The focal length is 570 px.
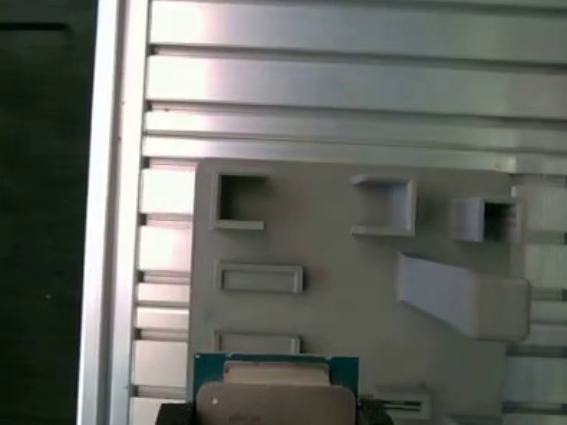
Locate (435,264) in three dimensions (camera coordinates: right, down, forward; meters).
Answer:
(0.085, 0.029, 0.330)

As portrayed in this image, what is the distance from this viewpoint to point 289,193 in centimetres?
39.3

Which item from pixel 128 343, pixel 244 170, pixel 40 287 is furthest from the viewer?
pixel 40 287

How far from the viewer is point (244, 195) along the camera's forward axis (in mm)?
391

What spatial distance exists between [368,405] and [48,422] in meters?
1.24

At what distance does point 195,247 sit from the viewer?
0.39m

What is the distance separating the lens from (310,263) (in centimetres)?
39.3

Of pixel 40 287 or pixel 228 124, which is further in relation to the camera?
pixel 40 287

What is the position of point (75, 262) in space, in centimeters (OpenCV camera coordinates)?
(-45.3, 10.8, 121.2)

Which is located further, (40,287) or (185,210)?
(40,287)

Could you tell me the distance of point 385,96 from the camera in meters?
0.41

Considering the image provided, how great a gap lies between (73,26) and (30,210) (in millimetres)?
419

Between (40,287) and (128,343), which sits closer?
(128,343)

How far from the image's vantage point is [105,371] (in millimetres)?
394

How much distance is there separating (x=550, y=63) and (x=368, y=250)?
187mm

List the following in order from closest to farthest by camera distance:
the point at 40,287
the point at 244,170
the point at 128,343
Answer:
1. the point at 244,170
2. the point at 128,343
3. the point at 40,287

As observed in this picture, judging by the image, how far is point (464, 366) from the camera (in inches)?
15.78

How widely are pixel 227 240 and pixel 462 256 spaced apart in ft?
0.53

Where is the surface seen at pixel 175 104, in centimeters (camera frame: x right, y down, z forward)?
(-7.6, -7.7, 39.8)

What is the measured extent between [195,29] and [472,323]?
26.8 centimetres

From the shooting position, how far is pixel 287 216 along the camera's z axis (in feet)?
1.29

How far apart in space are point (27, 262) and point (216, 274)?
967mm

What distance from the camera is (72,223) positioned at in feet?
3.98
